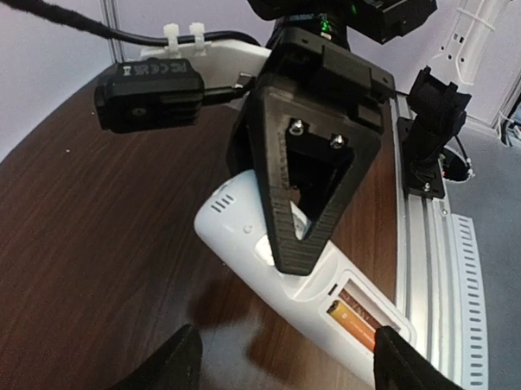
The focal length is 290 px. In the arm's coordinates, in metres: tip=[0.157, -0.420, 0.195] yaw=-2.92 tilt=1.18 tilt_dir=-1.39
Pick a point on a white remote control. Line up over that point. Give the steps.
White remote control: at (333, 305)
Where the gripper would land: (269, 385)
Offset right in the picture ≈ 0.024 m
Offset up in the picture ≈ 0.023 m
Picture right, in the arm's axes = (cos(yaw), sin(yaw)) = (cos(-2.92), sin(-2.92)) = (-0.976, -0.220)
Picture up, in the arm's axes = (-sin(yaw), cos(yaw)) = (0.220, -0.976)
Move = offset right × picture right + offset up × picture up = 0.024 × (-0.976, -0.220) + 0.023 × (0.220, -0.976) = (-0.018, -0.028) m
Goal = tip + move = (0.157, -0.420) + (-0.018, -0.028) = (0.139, -0.448) m
Length of the move = √((-0.018)² + (-0.028)²) = 0.033 m
Lined up to begin with (within 0.02 m)? 0.033 ≥ 0.02, so no
